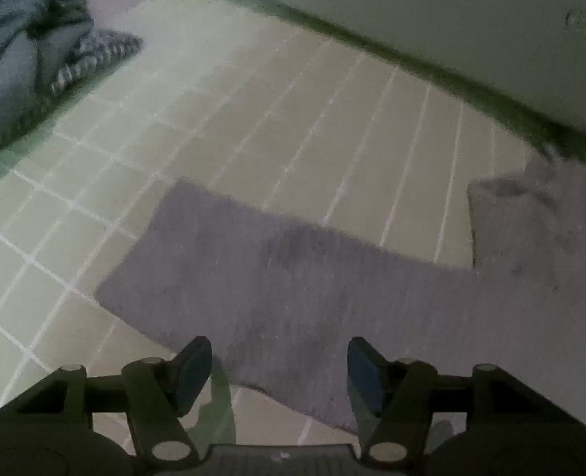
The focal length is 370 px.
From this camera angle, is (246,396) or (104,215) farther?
(104,215)

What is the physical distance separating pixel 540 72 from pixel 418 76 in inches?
5.14

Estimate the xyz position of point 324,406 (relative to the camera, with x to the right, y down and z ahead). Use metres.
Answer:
(0.016, 0.085, 0.171)

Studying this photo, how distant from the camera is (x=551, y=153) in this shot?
0.963ft

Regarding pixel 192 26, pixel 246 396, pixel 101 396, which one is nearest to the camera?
pixel 101 396

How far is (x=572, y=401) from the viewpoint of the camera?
0.564ft

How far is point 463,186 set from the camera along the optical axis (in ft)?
0.879

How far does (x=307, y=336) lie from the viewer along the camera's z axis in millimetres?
190

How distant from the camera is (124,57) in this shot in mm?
295

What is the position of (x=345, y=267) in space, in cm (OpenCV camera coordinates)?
(3.1, 1.7, 21.4)

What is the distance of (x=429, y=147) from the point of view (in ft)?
0.934

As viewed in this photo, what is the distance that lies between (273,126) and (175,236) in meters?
0.116

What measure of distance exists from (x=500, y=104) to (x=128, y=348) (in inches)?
16.22

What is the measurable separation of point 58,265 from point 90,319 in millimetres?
43

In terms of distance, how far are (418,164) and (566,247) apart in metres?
0.141

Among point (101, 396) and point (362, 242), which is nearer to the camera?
point (101, 396)

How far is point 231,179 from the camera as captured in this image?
237 mm

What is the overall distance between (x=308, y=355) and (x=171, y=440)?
13.0 centimetres

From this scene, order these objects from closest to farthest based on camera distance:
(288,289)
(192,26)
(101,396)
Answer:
(101,396)
(288,289)
(192,26)

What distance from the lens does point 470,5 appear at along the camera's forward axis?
24.7 cm

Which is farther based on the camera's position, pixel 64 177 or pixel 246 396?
pixel 64 177

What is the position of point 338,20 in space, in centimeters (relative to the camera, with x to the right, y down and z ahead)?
(5.1, -23.4, 34.6)

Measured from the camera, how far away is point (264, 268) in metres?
0.206
